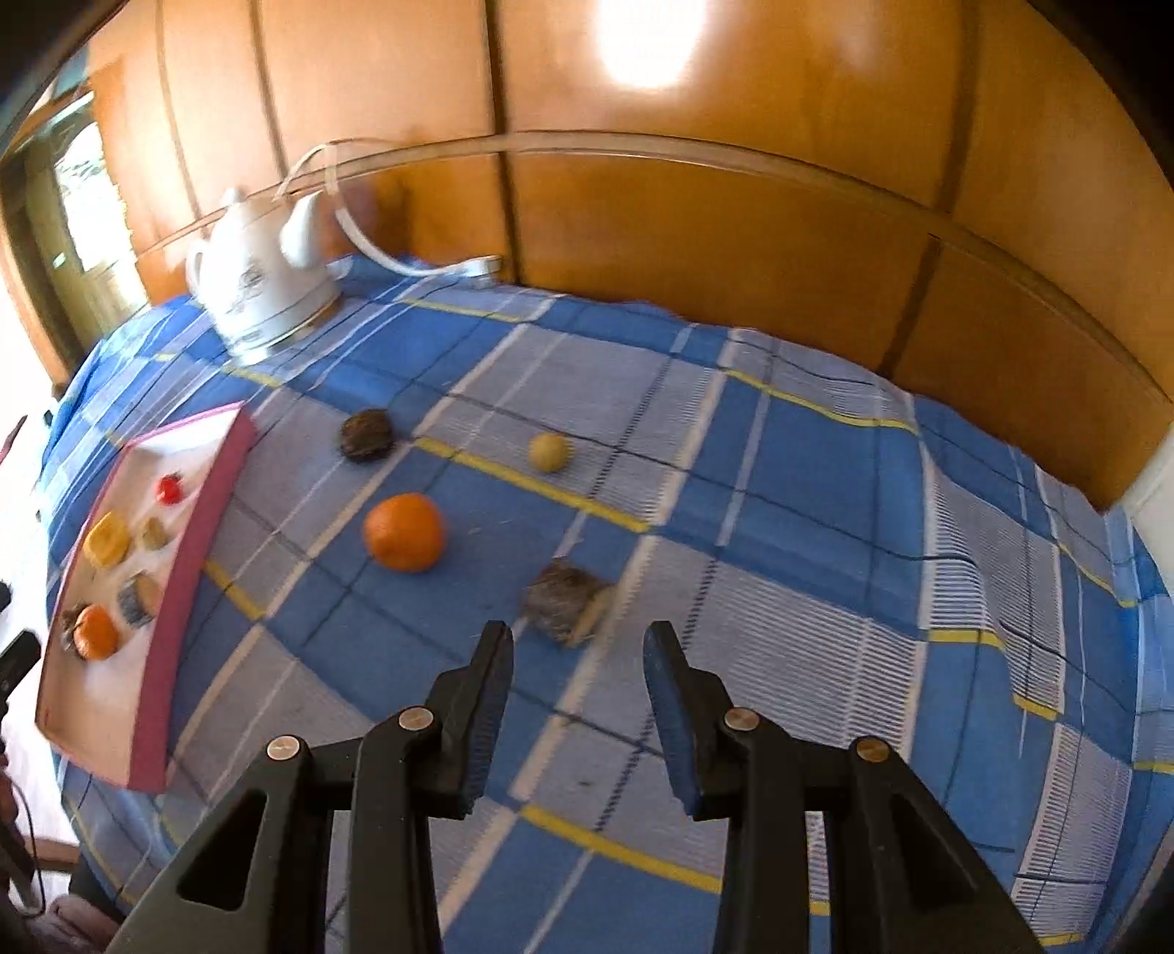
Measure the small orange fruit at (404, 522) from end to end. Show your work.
Real size ≈ 3.9 cm
Opposite edges: (404, 494), (404, 572)
Apparent size = 572 − 494 = 78 px
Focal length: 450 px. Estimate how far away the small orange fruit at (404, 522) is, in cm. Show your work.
Distance = focal length × real size / apparent size = 450 × 3.9 / 78 = 22.5 cm
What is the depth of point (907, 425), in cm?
26.4
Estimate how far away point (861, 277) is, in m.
0.28
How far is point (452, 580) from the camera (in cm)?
22.6
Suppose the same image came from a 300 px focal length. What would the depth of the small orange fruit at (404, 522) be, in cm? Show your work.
Distance = focal length × real size / apparent size = 300 × 3.9 / 78 = 15.0 cm
